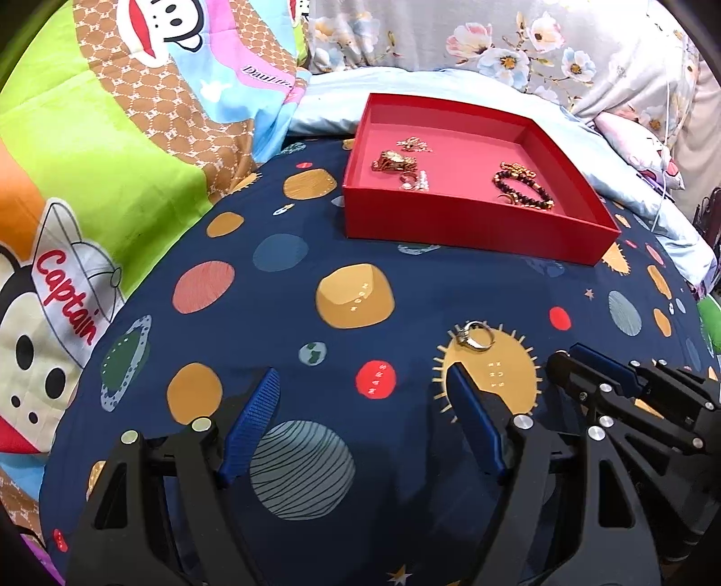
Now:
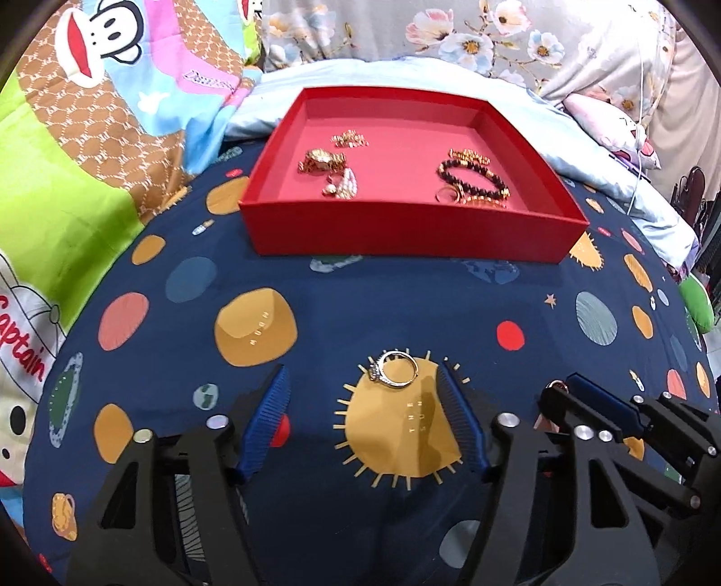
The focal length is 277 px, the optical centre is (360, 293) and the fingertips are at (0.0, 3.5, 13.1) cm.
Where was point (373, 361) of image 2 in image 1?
[459, 328]
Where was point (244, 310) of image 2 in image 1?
[344, 281]
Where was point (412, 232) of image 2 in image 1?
[485, 228]
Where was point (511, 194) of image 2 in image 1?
[554, 204]
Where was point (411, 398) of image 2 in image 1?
[491, 359]
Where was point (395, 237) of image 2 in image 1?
[471, 230]
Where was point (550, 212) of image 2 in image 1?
[587, 220]
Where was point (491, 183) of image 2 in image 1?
[538, 194]
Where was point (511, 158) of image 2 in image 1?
[554, 173]
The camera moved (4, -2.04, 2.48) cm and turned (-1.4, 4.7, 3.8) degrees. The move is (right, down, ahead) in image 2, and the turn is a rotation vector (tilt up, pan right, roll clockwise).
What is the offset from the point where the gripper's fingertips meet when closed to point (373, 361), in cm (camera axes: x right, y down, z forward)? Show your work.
In image 1: (459, 328)
Lens distortion: too large to triangulate
Depth by eye ≈ 13.5 cm
Right of the camera = (x - centre x) * depth / focal length = (373 - 360) * 13.5 / 277 = 0.6 cm
Down from the camera = (y - centre y) * depth / focal length = (361 - 293) * 13.5 / 277 = 3.3 cm
From the fingertips = (right, down, depth) - fingertips = (0.6, 3.3, 13.5) - (0.0, 3.5, 13.1) = (0.6, -0.2, 0.4) cm
Between the fingers? yes
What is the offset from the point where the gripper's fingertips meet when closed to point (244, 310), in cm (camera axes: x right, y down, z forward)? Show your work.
In image 1: (344, 281)
Lens distortion: too large to triangulate
Depth by eye ≈ 14.8 cm
Right of the camera ≈ -6.6 cm
Down from the camera ≈ 1.0 cm
From the fingertips = (right, down, depth) - fingertips = (-6.6, 1.0, 14.8) - (0.0, 3.5, 13.1) = (-6.6, -2.5, 1.7) cm
Between the fingers? no
